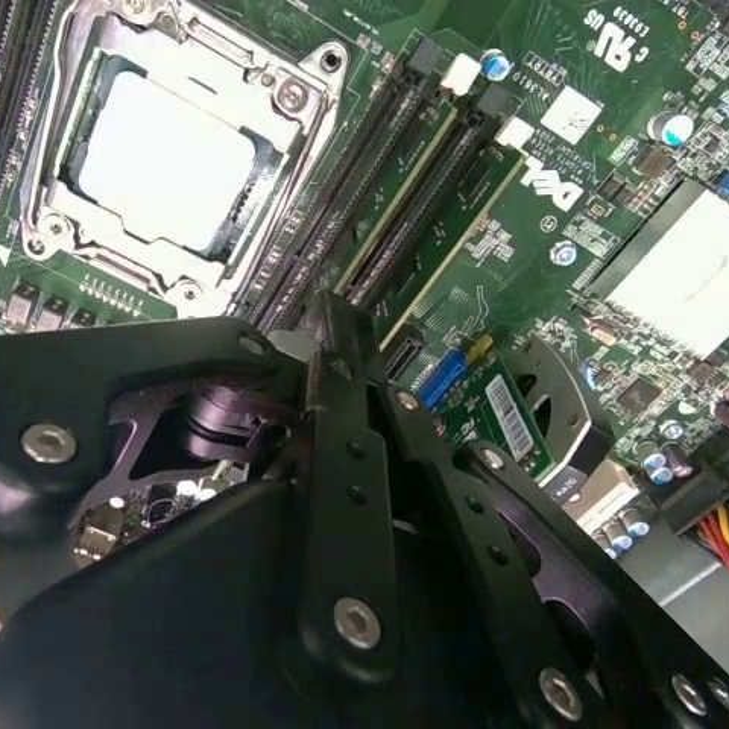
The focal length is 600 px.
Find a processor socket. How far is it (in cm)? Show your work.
Position in the image: (181, 145)
Edge pixels: (49, 124), (296, 189)
Size in pixels = √((296 - 49)² + (189 - 124)²) = 255 px
True size ≈ 7.4 cm
Distance = focal length × true size / size in pixels = 600 × 7.4 / 255 = 17.4 cm
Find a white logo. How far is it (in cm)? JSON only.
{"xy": [545, 181], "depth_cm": 18.0}
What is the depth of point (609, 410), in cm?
22.3
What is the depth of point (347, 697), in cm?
6.0
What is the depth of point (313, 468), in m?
0.088
